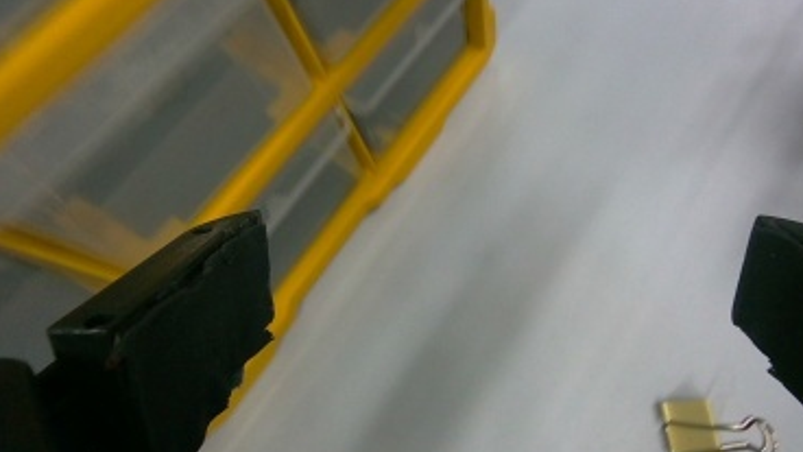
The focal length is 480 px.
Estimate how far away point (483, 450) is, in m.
0.27
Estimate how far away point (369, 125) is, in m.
0.28
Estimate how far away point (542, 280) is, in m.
0.30
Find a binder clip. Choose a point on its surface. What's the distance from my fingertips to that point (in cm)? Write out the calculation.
Where the fingertips would meet: pixel (498, 245), depth ≈ 11.4 cm
Binder clip: pixel (697, 448), depth ≈ 25.0 cm
Ahead = object depth - fingertip depth = 25.0 - 11.4 = 13.6 cm
Right of the fingertips ≈ 11.7 cm
Down from the fingertips ≈ 11.7 cm
Straight-line distance = √(ahead² + right² + down²) = √(13.6² + 11.7² + 11.7²) = 21.4 cm
